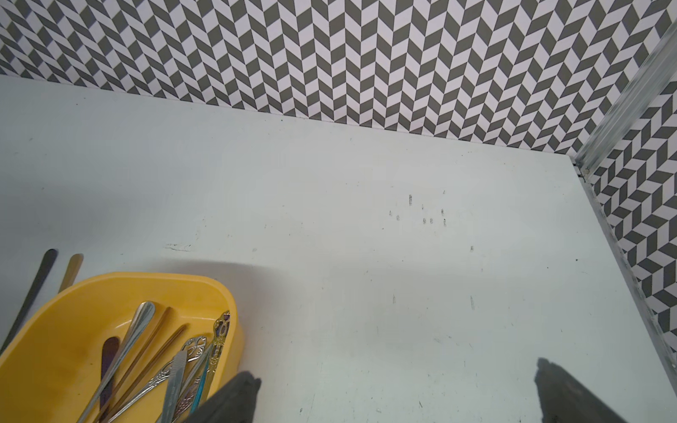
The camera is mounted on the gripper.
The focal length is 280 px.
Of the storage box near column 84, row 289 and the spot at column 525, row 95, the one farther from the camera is the spot at column 525, row 95.
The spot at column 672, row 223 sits 0.349m from the camera.
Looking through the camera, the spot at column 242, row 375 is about 0.098m away.
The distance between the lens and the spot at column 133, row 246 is 0.391m.
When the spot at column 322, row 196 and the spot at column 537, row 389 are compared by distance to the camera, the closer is the spot at column 537, row 389.
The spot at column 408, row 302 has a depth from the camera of 0.341m.
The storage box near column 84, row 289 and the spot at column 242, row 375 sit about 0.279m from each other.
